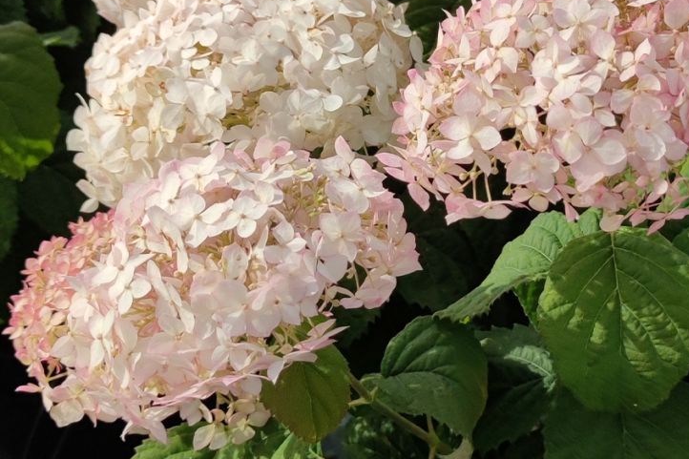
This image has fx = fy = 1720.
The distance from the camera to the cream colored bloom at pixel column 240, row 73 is 714 millimetres.
